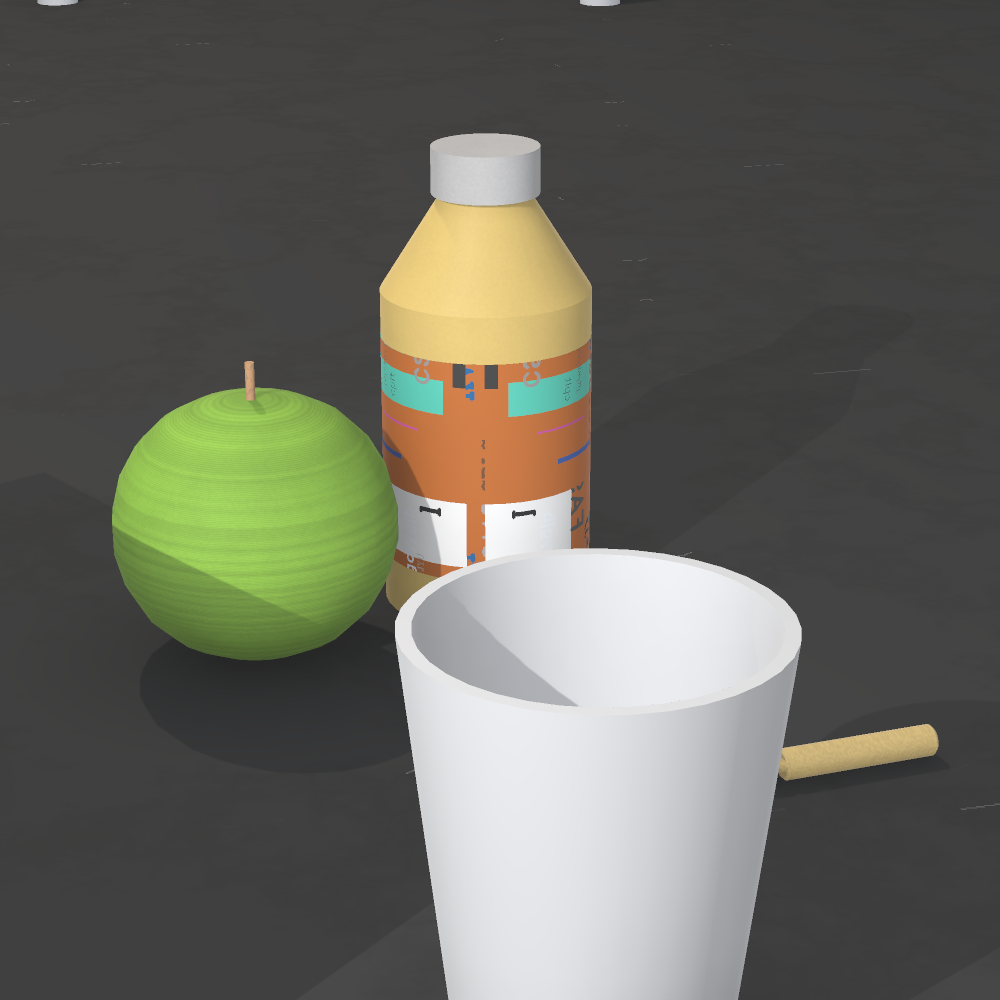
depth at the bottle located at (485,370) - 63.6 cm.
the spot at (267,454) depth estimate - 61.1 cm.
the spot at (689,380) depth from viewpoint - 87.3 cm.
